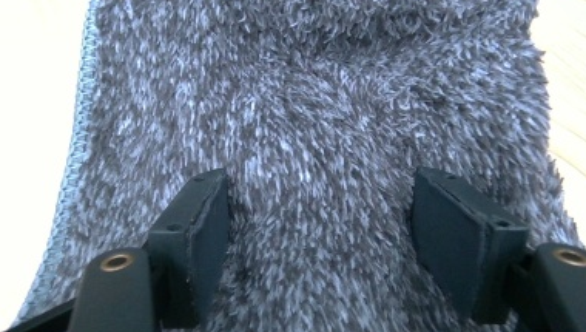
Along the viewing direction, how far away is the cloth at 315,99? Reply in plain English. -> From where the picture was taken, the cloth at 315,99 is about 11.2 cm away.
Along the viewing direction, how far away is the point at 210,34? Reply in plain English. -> From where the picture was taken, the point at 210,34 is about 11.9 cm away.
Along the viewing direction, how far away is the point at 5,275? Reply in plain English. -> From where the picture was taken, the point at 5,275 is about 10.3 cm away.
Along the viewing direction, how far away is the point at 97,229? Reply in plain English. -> From where the picture was taken, the point at 97,229 is about 9.2 cm away.
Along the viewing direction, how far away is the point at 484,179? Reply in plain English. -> From where the picture was taken, the point at 484,179 is about 9.5 cm away.
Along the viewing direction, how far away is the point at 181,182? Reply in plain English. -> From where the picture was taken, the point at 181,182 is about 9.7 cm away.
